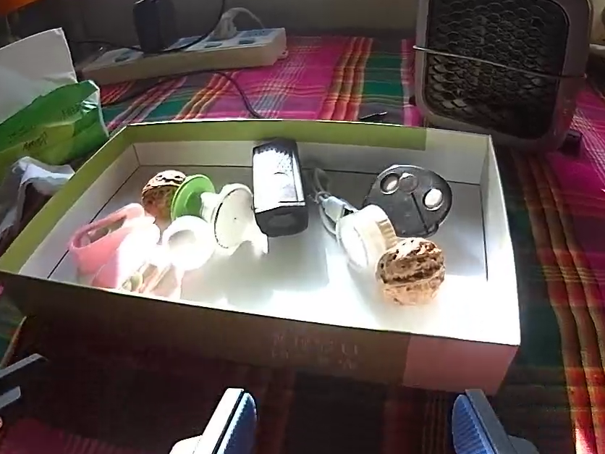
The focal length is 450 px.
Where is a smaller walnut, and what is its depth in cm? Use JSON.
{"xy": [411, 273], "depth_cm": 17.8}
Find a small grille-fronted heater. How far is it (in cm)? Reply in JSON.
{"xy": [504, 31], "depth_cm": 23.3}
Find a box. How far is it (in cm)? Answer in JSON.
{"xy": [427, 348], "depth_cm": 14.7}
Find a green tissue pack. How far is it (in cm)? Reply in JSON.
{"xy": [61, 126], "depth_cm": 28.5}
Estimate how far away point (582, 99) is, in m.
0.382
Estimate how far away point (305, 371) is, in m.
0.171
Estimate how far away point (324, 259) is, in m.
0.219
